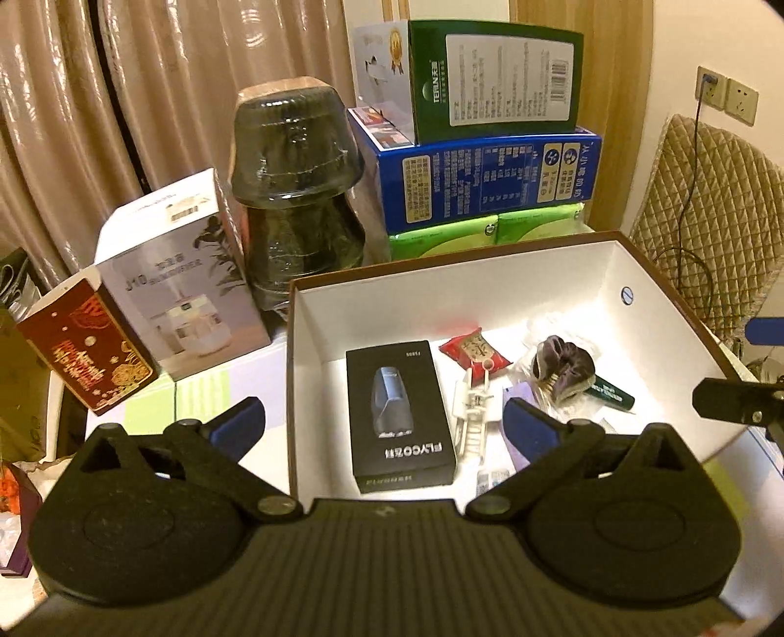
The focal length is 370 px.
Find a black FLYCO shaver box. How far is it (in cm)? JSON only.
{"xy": [402, 417], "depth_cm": 28.7}
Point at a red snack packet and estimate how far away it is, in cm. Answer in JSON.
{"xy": [473, 351], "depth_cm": 35.0}
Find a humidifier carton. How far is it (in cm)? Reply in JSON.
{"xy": [181, 275], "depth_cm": 30.7}
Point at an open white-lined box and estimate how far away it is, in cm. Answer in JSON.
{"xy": [313, 314], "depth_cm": 34.1}
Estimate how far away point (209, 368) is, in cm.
39.6
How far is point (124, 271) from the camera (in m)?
0.28
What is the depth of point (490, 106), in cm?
31.1
